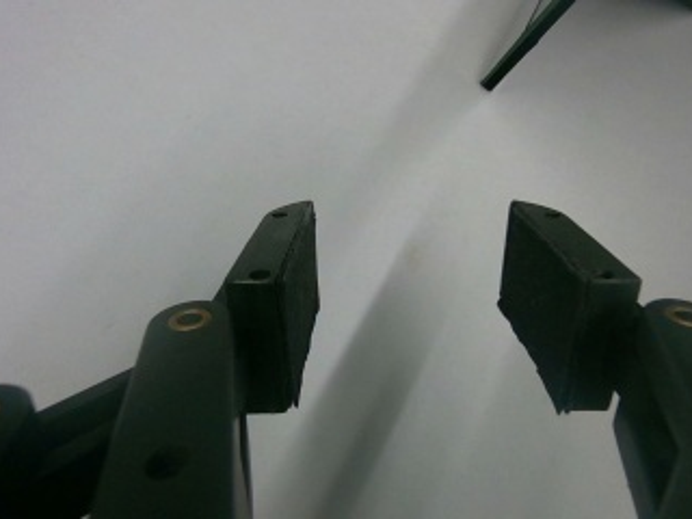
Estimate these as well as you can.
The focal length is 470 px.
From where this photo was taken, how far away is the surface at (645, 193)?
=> 162 millimeters
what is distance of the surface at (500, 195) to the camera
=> 159 millimeters
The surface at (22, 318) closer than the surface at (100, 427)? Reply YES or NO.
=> NO
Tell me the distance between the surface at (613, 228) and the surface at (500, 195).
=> 41 millimeters
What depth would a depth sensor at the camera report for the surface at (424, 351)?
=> 137 millimeters
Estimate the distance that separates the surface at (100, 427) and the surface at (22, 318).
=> 85 millimeters
